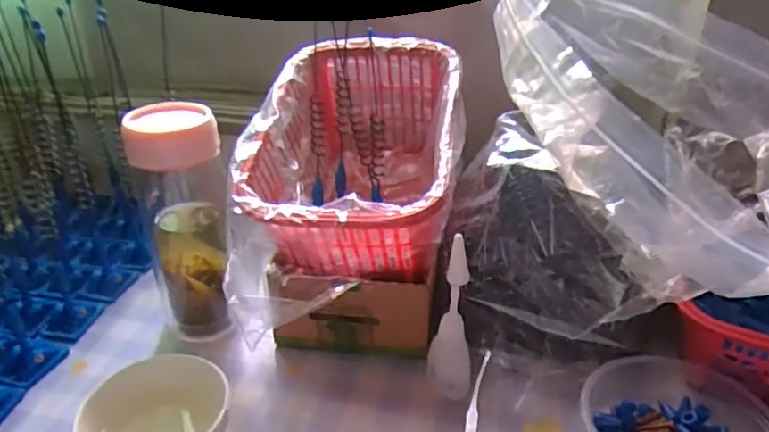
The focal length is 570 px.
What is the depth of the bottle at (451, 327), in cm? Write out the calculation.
Endpoints: (455, 233), (454, 400)
Actual size ≈ 11.5 cm
Apparent size = √((455 − 454)² + (400 − 233)²) = 167 px
Distance from the camera = focal length × actual size ÷ apparent size = 570 × 11.5 ÷ 167 = 39.3 cm
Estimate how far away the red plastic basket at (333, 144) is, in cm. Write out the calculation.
Endpoints: (349, 37), (349, 278)
Actual size ≈ 19.6 cm
Apparent size = 278 − 37 = 241 px
Distance from the camera = focal length × actual size ÷ apparent size = 570 × 19.6 ÷ 241 = 46.4 cm
